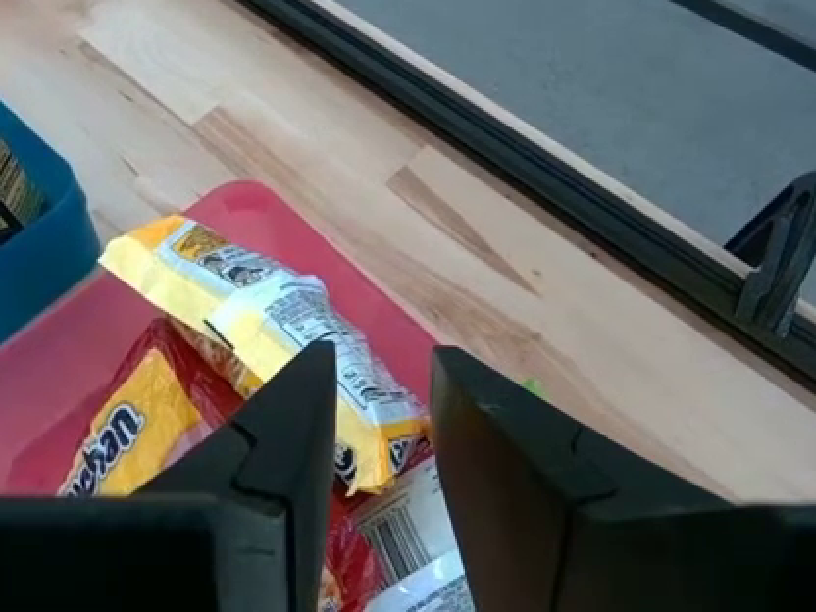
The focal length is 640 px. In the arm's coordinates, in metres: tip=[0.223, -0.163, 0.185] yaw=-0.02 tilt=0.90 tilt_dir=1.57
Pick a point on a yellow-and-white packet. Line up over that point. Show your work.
Yellow-and-white packet: pixel (267, 330)
Where the gripper would land: (372, 481)
Gap right in the picture: about -0.031 m
Gap up in the picture: about 0.043 m
Picture right, in the arm's axes = (cos(yaw), sin(yaw)) = (cos(-0.02), sin(-0.02)) = (1.000, -0.020)
Picture up, in the arm's axes = (-sin(yaw), cos(yaw)) = (0.020, 1.000)
Move = gap right * picture right + gap up * picture up = -0.031 * (1.000, -0.020) + 0.043 * (0.020, 1.000) = (-0.030, 0.044) m
Target = tip + move = (0.223, -0.163) + (-0.030, 0.044) = (0.193, -0.119) m
Length of the move = sqrt((-0.030)^2 + 0.044^2) = 0.053 m
Lined up already (within 0.02 m)? 0.053 >= 0.02, so no
